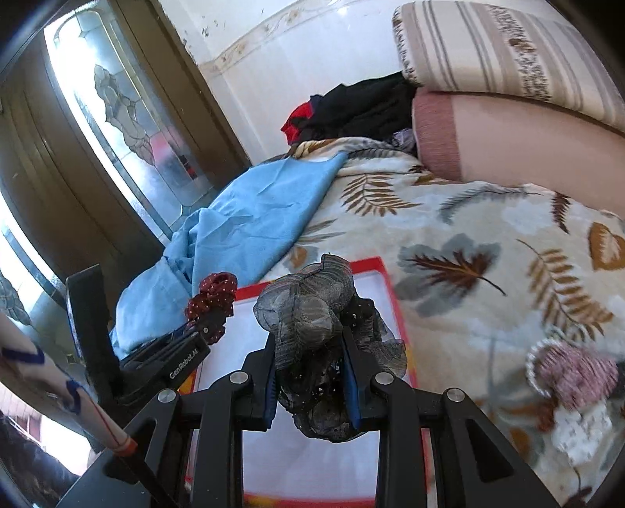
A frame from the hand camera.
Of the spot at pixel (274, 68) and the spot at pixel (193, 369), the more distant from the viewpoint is the spot at pixel (274, 68).
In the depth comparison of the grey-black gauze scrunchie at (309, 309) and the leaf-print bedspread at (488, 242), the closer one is the grey-black gauze scrunchie.
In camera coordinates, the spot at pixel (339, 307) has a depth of 108 millimetres.
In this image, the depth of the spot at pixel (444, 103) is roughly 344 millimetres.
